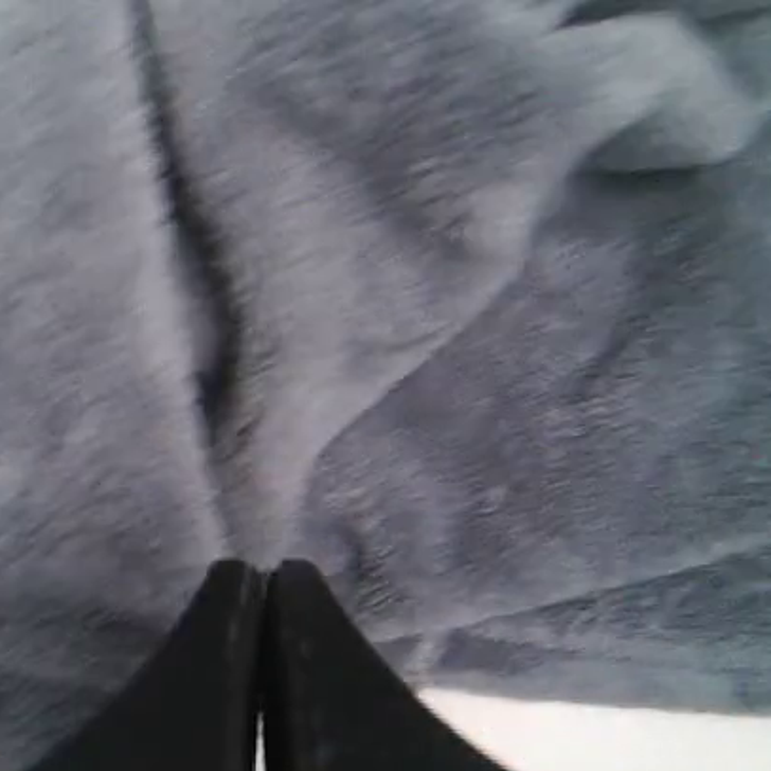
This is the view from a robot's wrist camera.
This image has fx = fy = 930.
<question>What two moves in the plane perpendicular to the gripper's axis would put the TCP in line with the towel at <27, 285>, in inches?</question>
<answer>left 1.5, up 1.6</answer>
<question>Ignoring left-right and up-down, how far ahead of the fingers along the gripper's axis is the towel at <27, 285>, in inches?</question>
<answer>1.9</answer>
